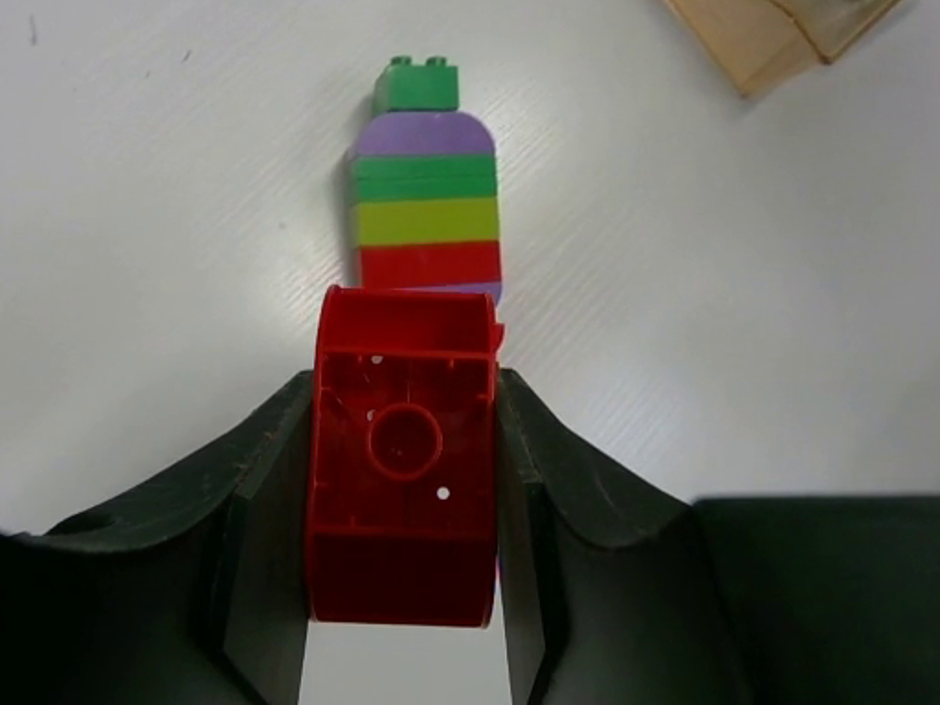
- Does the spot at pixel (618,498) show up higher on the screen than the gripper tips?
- No
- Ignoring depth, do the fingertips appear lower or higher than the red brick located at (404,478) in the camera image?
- Higher
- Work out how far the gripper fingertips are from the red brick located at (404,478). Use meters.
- Around 0.031 m
